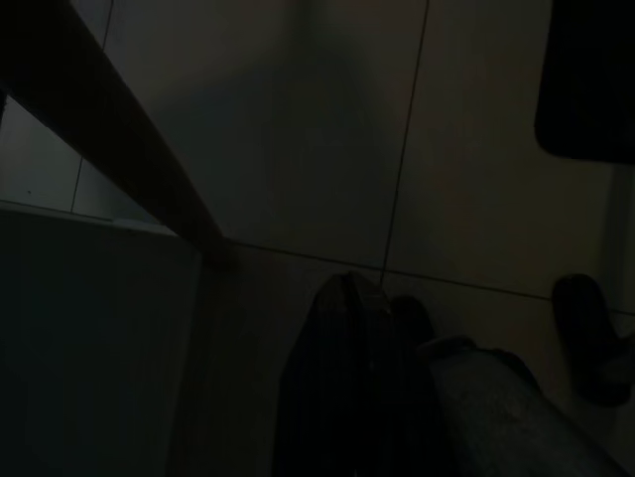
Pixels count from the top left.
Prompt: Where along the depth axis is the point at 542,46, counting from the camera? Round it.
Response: 0.66 m

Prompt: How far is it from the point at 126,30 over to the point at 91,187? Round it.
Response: 0.30 m

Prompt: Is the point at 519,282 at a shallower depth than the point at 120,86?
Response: no

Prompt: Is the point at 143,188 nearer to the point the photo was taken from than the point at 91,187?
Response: yes

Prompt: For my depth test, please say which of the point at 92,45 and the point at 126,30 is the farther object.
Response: the point at 126,30

